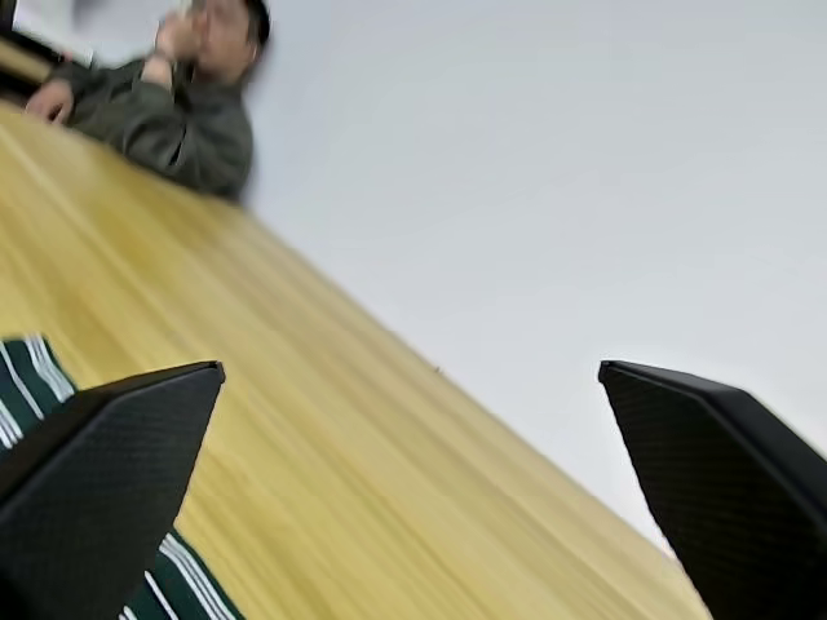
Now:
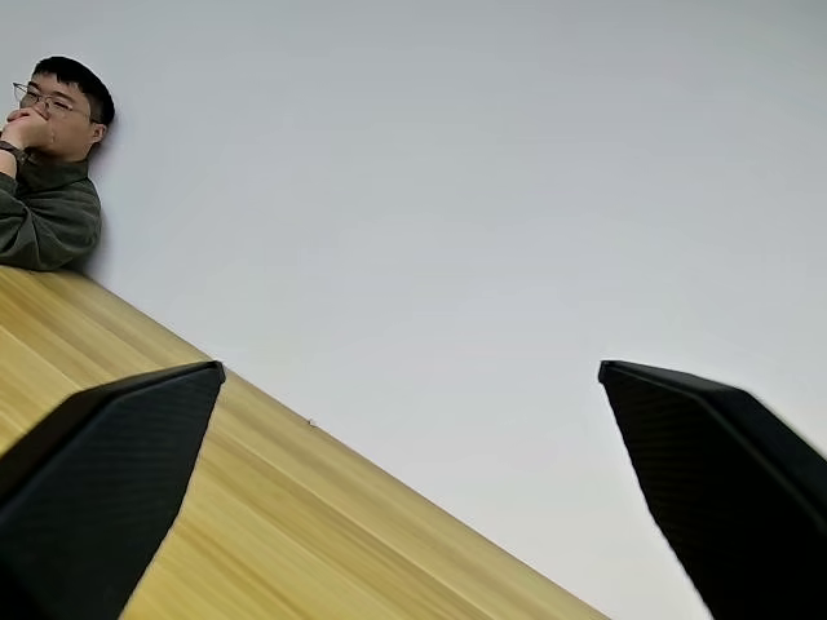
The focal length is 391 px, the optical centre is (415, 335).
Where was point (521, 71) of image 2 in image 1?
out of view
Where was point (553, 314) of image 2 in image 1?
[785, 272]
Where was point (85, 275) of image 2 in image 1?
[239, 203]
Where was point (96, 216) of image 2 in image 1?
[247, 140]
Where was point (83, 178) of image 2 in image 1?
[237, 101]
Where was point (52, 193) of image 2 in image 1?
[209, 113]
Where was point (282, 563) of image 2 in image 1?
[428, 521]
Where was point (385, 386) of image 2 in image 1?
[530, 342]
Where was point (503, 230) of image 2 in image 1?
[724, 153]
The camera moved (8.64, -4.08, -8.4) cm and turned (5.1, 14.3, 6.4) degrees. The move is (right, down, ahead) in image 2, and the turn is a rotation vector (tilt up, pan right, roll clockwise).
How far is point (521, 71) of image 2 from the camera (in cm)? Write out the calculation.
In image 1: out of view, so can't triangulate
Estimated depth ≈ 73.2 cm
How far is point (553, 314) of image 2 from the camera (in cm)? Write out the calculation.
In image 1: (785, 272)
Lens distortion: small
With the camera's turn undone = (785, 272) rotated by (-5.1, -14.3, -6.4) degrees = (624, 286)
Disparity in x = 624 − 553 = 71 px
Pixels from centre = 624 − 415 = 209 px
Depth = (focal length × move right − pixels from centre × move ahead) / disparity = (391 × 8.64 − 209 × (-8.4)) / 71 = (3378.24 − (-1755.6)) / 71 = 5133.84 / 71 = 72.3 cm
